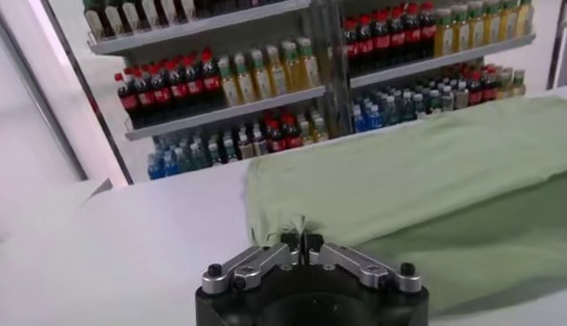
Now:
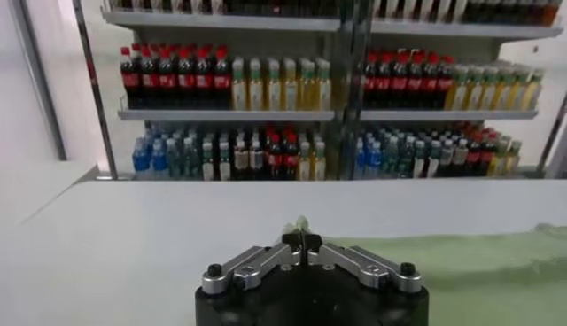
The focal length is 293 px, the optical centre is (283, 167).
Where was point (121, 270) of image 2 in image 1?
[136, 249]
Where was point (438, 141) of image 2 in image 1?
[436, 90]
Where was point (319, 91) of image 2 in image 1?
[306, 69]
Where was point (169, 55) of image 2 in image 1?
[159, 70]
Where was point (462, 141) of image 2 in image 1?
[460, 84]
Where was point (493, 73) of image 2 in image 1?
[479, 7]
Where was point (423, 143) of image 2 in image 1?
[421, 96]
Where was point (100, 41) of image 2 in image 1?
[96, 76]
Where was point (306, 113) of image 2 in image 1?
[298, 94]
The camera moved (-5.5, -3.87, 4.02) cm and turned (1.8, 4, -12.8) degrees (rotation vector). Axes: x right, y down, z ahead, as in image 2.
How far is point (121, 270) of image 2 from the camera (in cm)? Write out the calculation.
Same point in image 1: (136, 249)
Lens distortion: small
Corrected for the turn = (136, 249) rotated by (-1.8, -4, 12.8) degrees = (92, 224)
Disparity in y = 224 - 270 = -46 px
Pixels from centre = 224 - 167 = 57 px
Depth = (focal length · move down - pixels from centre · move ahead) / disparity = (293 · (-3.87) - 57 · 4.02) / (-46) = (-1133.91 - 229.14) / (-46) = -1363.05 / (-46) = 29.6 cm
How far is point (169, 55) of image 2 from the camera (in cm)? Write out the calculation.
Same point in image 1: (159, 70)
Lens distortion: small
Corrected for the turn = (159, 70) rotated by (-1.8, -4, 12.8) degrees = (160, 50)
Disparity in x = 160 - 169 = -9 px, too small to triangulate
Depth ≈ 116.8 cm
